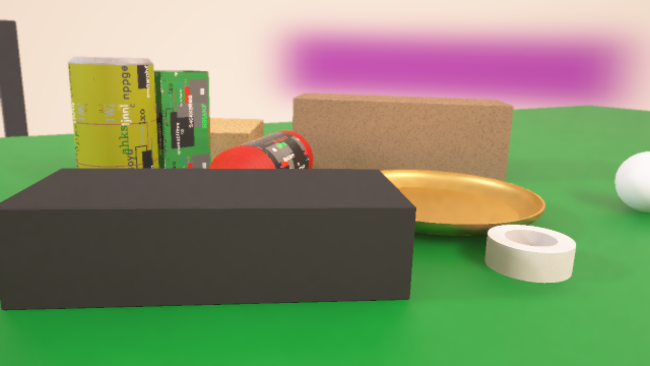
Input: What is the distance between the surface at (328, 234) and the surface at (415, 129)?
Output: about 319 millimetres
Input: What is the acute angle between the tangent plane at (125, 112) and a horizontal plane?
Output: about 90°
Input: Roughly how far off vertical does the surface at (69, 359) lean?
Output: about 90°
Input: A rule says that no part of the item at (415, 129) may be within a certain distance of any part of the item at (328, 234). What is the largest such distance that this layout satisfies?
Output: about 214 millimetres
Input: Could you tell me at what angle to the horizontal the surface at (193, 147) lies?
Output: about 90°
